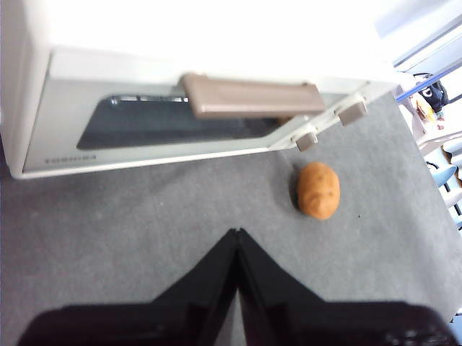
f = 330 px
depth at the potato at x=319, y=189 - 46.5cm
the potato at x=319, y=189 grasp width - 6.3cm
